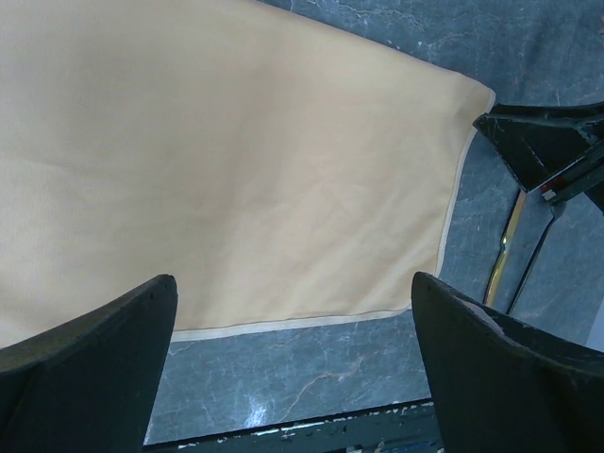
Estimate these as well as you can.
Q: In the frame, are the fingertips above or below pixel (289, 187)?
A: below
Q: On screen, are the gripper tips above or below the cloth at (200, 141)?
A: below
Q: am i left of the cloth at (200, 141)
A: no
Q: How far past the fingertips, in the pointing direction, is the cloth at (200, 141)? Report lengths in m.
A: 0.141 m
